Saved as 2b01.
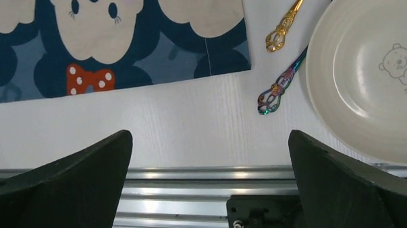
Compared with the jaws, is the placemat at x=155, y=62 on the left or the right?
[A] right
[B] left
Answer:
B
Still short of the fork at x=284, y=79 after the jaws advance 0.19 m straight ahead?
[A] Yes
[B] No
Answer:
B
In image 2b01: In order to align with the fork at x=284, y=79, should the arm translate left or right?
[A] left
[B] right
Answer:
B
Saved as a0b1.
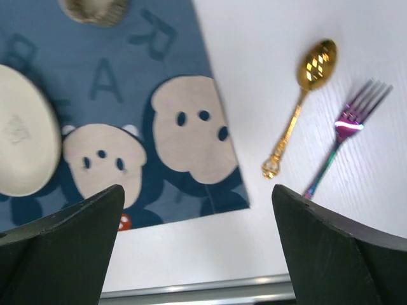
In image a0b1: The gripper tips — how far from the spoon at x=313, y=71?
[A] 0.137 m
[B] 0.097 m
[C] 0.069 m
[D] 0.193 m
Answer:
D
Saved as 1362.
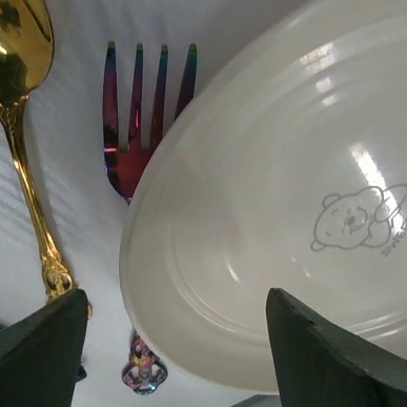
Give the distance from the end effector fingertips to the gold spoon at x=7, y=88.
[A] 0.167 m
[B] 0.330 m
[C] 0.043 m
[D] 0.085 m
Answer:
D
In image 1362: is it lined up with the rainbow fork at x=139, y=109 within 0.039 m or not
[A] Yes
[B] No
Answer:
B
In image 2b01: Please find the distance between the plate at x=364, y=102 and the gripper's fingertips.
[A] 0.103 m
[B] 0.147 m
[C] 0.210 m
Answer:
C
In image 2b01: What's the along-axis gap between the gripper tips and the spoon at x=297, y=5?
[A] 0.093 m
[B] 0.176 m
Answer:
B
